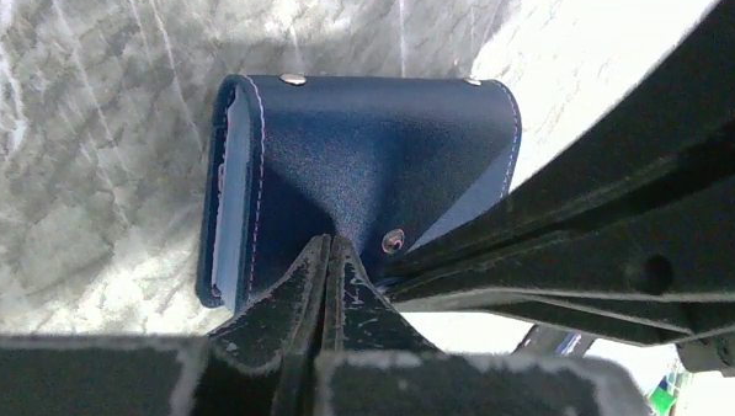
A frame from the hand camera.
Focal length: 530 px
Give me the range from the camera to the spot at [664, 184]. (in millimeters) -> 105
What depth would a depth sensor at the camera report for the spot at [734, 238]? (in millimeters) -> 89
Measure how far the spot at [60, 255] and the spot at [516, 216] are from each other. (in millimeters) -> 110
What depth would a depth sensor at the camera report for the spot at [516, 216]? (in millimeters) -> 130
